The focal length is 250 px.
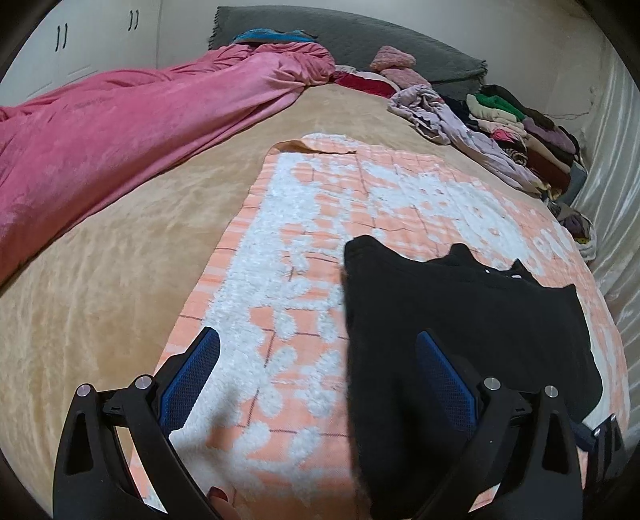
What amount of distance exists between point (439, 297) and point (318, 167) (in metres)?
0.270

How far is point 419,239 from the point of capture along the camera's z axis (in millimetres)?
286

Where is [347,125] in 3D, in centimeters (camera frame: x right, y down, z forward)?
(7.9, -37.6, 59.1)

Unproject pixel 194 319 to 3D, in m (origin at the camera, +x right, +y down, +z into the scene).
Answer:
(-0.098, 0.044, 0.174)

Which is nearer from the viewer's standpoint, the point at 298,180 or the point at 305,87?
the point at 298,180

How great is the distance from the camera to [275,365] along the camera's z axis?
0.537ft

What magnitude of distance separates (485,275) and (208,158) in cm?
44.8

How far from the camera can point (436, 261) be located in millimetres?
239

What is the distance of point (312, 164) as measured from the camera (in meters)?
0.371

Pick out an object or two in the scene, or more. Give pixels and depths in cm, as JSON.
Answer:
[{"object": "mat", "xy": [303, 224], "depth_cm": 26.8}]

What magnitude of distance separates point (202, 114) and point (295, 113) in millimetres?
325

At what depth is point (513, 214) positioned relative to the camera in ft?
1.457

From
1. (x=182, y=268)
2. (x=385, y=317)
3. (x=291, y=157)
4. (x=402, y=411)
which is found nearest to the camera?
(x=402, y=411)

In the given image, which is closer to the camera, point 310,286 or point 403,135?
point 310,286

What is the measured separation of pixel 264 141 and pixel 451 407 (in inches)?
19.28

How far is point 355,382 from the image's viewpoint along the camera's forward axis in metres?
0.142

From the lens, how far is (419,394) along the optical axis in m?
0.139

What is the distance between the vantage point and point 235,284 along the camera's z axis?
7.89 inches
